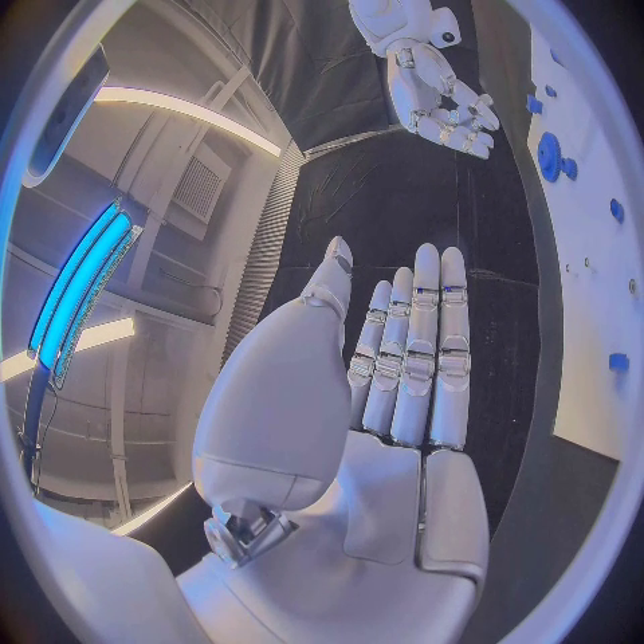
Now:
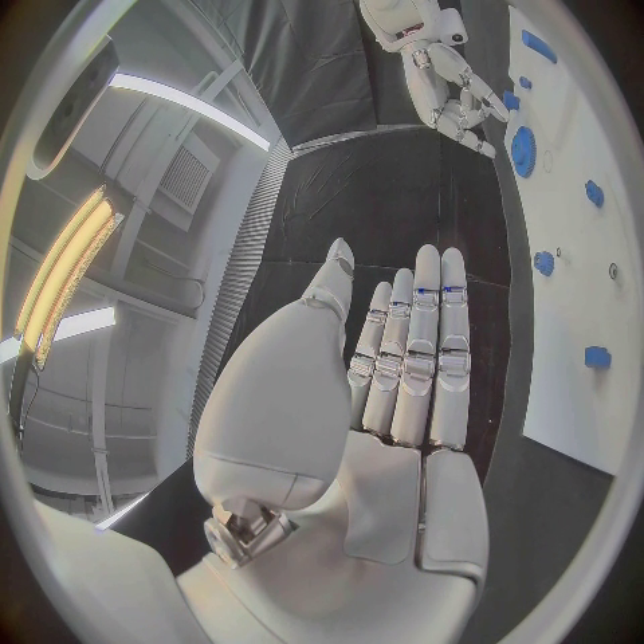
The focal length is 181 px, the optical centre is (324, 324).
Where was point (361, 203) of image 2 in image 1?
[378, 204]
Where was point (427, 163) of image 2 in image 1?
[442, 160]
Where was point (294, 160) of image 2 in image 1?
[307, 164]
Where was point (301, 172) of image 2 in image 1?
[314, 176]
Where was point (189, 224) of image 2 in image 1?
[204, 233]
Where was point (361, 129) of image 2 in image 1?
[373, 129]
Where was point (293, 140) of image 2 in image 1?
[304, 144]
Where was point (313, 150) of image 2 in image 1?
[325, 153]
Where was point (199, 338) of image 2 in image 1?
[217, 345]
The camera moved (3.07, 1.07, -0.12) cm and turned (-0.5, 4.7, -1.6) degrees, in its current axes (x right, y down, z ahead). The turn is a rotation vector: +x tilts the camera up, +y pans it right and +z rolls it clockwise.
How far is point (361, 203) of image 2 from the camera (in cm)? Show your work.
Match in image 1: (378, 204)
Lens distortion: too large to triangulate
Depth by eye ≈ 84.6 cm
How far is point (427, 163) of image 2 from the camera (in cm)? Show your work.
Match in image 1: (442, 160)
Lens distortion: too large to triangulate
Depth by eye ≈ 70.5 cm
